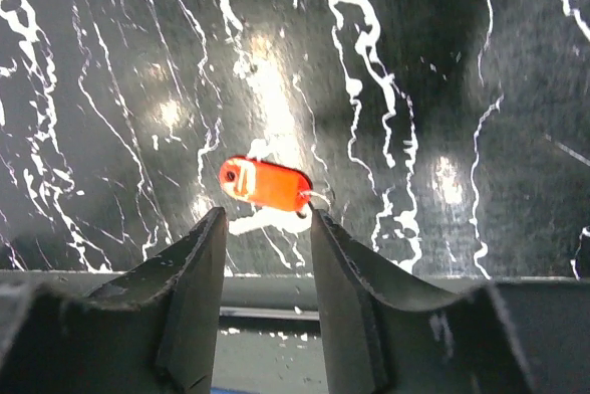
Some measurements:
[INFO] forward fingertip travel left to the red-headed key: 44 mm
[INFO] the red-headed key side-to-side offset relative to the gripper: Left 4 mm
